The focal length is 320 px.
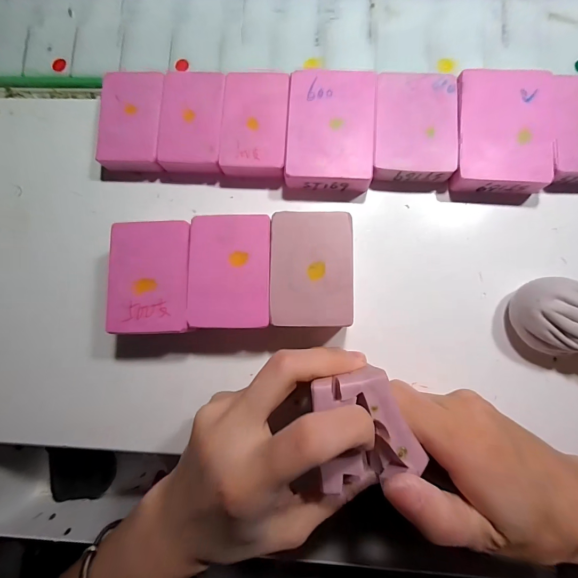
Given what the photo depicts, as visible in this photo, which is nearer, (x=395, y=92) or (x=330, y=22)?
(x=395, y=92)

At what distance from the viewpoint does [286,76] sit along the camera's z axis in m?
0.211

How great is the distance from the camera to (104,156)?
22.3 centimetres

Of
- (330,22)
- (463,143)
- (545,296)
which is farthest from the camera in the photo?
(330,22)

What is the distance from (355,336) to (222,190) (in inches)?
5.55

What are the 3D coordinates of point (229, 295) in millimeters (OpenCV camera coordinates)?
(-35, 4, 191)

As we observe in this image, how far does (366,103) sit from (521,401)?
218mm

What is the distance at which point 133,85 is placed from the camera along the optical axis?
0.225 m

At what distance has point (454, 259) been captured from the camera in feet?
0.691

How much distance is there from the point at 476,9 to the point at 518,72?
64 millimetres

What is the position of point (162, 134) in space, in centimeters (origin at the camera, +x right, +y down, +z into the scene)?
(-8.7, -10.7, 21.7)

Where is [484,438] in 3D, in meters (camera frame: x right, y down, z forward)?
(0.085, 0.065, 0.137)

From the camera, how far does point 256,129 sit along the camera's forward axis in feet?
0.685

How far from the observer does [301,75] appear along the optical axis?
210 mm

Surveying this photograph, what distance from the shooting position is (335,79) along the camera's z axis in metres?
0.209

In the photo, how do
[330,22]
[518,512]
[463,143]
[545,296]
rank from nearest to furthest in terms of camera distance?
[518,512] → [545,296] → [463,143] → [330,22]

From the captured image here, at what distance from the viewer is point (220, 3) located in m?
0.235

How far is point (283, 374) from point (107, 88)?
0.770 ft

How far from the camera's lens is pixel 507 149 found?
0.643 ft

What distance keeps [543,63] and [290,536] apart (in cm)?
33.4

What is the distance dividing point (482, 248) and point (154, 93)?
0.824 feet

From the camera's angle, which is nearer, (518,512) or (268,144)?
(518,512)
